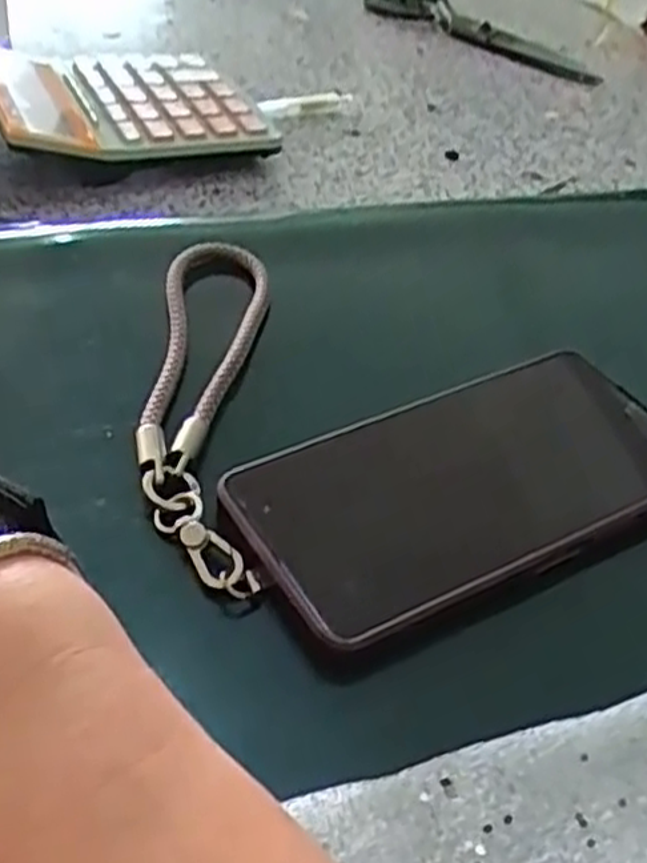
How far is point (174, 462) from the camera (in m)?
0.347
